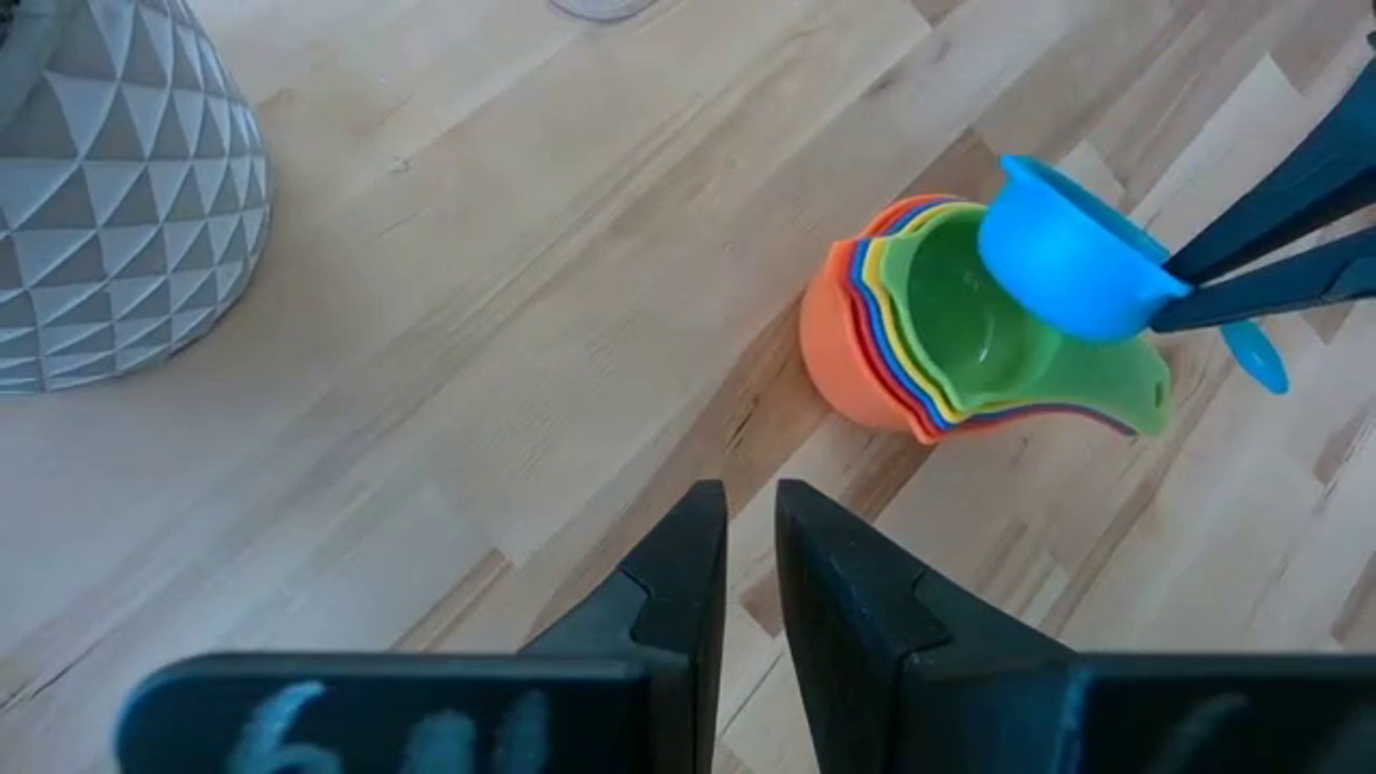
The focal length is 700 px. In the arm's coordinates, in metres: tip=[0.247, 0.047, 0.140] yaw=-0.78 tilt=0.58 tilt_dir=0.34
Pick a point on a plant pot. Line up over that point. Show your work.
Plant pot: pixel (136, 192)
Going straight down, the gripper lands at: (605, 514)
Gap right in the image ≈ -0.117 m
Gap up in the image ≈ 0.069 m
Image right, in the arm's axes = (cos(yaw), sin(yaw)) = (cos(-0.78), sin(-0.78)) = (0.711, -0.703)
Image up, in the arm's axes = (-sin(yaw), cos(yaw)) = (0.703, 0.711)
Move = gap right × image right + gap up × image up = -0.117 × (0.711, -0.703) + 0.069 × (0.703, 0.711) = (-0.035, 0.131) m
Goal = tip + move = (0.247, 0.047) + (-0.035, 0.131) = (0.212, 0.178) m
Distance to move = √((-0.035)² + 0.131²) = 0.136 m
Lined up before moving (within 0.02 m)? 0.136 ≥ 0.02, so no
